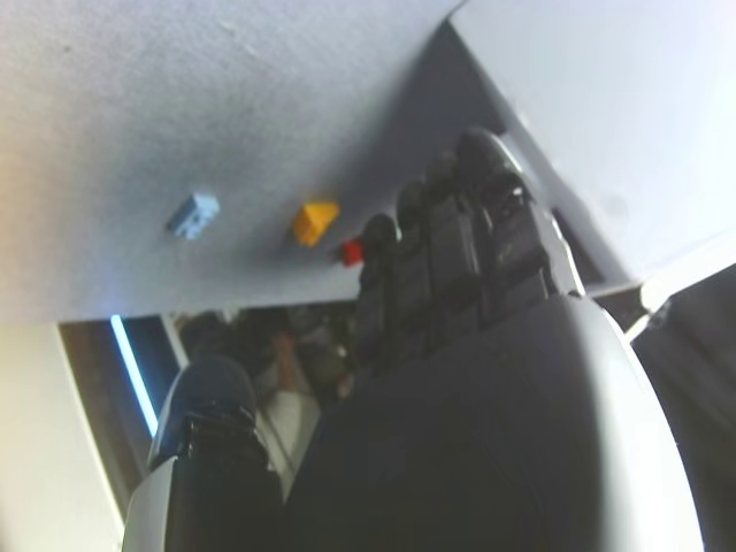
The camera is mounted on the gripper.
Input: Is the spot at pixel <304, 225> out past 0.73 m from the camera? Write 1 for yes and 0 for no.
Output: 0
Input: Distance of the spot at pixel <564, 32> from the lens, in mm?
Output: 174 mm
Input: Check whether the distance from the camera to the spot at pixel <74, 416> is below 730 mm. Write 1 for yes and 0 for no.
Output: 1
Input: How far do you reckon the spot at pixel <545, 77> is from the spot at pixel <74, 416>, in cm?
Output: 59.1 cm
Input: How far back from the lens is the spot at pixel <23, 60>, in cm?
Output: 12.9 cm
